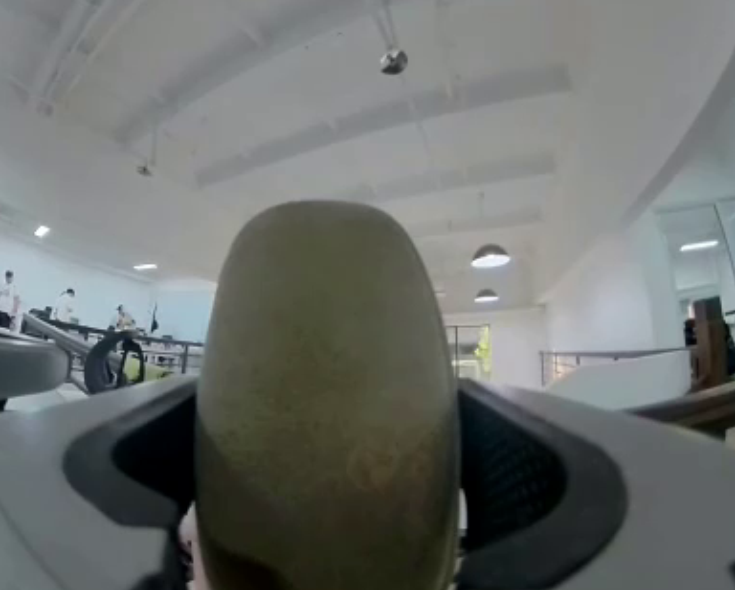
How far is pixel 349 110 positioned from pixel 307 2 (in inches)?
55.54

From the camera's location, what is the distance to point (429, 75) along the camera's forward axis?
244.7 centimetres

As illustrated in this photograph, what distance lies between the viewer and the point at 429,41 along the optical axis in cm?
203.5

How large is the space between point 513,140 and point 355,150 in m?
2.18

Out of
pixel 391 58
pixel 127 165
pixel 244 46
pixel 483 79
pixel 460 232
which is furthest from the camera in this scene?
pixel 460 232

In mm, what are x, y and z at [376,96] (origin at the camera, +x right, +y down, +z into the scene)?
(144, -2194, 2752)

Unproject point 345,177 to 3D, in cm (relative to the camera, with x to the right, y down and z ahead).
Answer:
(-32.9, -185.6, 429.8)

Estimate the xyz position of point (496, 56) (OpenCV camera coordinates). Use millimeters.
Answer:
(1364, -2260, 2153)

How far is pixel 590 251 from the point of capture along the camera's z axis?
3.31 m

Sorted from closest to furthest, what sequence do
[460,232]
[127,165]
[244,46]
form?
[244,46], [127,165], [460,232]

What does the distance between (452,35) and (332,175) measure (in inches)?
106.74

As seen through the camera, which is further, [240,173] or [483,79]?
[240,173]

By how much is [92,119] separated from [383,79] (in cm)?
385.9

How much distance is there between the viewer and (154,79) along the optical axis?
2069 mm

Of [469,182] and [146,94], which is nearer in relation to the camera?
[146,94]

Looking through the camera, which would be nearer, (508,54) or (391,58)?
(391,58)

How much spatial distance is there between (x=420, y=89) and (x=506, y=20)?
114.2cm

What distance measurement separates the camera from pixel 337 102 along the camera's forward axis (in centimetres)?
283.8

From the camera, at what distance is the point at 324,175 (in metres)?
4.23

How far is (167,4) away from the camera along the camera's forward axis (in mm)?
1311

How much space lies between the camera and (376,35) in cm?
197.4

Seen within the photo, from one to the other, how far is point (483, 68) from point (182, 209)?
17.115 ft

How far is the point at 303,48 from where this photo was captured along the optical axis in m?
2.07
